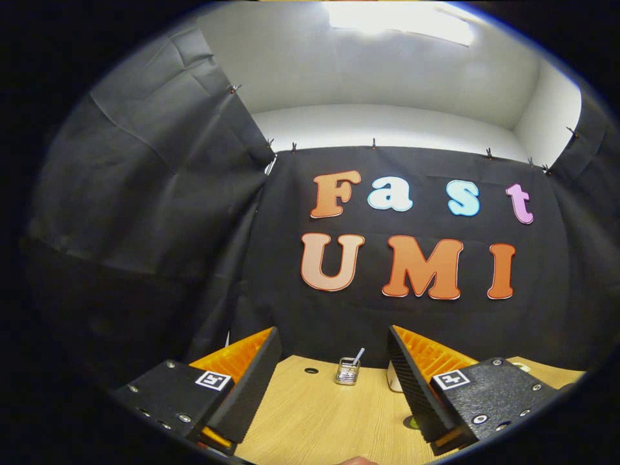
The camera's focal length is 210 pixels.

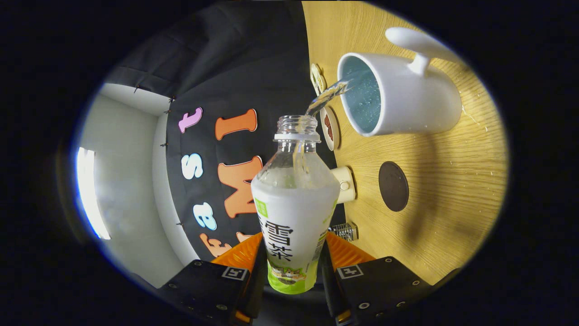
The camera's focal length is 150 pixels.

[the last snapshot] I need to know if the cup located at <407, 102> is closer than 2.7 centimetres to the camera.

No.

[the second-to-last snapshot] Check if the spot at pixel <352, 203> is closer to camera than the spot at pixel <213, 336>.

No.

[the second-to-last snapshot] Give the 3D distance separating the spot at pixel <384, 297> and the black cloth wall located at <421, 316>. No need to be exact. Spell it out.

Nineteen centimetres.

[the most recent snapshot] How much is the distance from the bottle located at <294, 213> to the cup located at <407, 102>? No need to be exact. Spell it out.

Nine centimetres.

